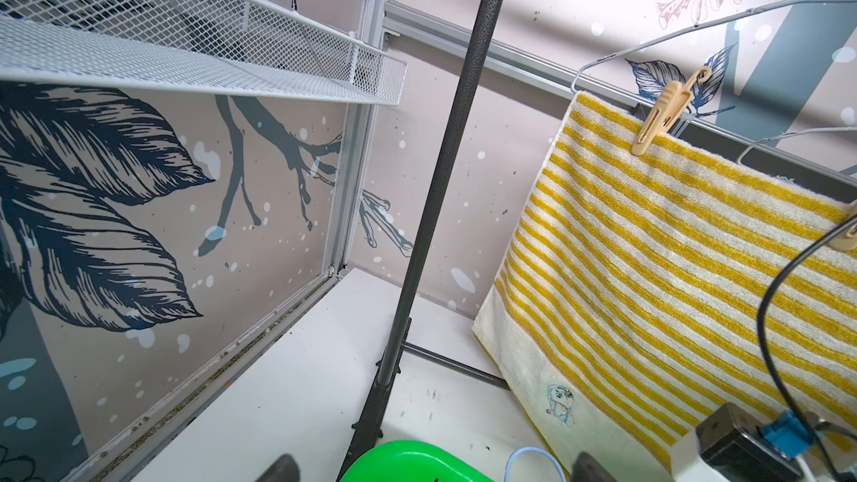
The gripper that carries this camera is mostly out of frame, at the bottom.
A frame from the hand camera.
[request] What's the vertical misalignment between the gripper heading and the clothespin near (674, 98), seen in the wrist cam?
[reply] 3.7 inches up.
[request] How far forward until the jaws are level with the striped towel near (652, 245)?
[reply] Approx. 8.6 inches.
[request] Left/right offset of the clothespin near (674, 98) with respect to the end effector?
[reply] 8.1 inches right.
